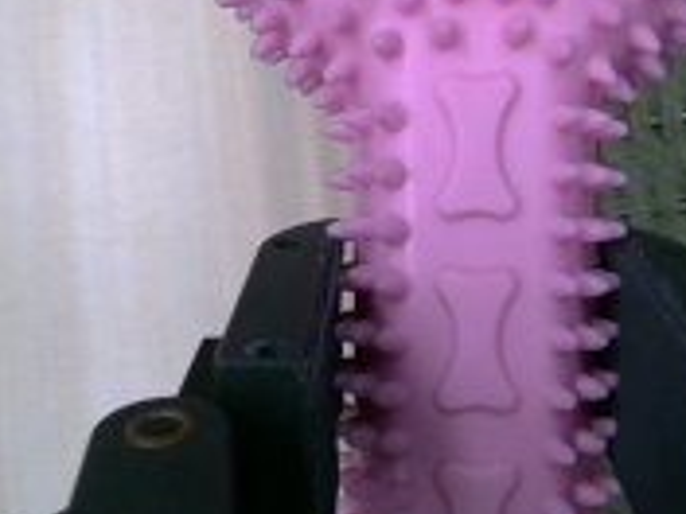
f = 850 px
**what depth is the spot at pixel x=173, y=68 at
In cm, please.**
28.0 cm

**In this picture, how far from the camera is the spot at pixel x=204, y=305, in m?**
0.274 m

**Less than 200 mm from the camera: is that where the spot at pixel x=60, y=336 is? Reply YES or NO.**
NO

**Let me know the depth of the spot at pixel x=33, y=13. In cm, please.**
28.7 cm

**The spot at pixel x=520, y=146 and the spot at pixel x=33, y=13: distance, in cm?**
25.0 cm

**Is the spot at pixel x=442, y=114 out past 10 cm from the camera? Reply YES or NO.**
NO

